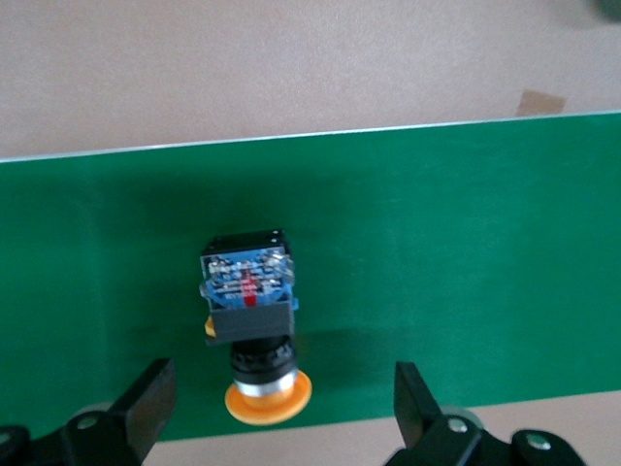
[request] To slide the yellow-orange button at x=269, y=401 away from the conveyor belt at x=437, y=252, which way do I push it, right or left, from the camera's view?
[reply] left
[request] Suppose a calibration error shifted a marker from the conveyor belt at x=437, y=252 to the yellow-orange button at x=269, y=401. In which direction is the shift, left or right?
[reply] left
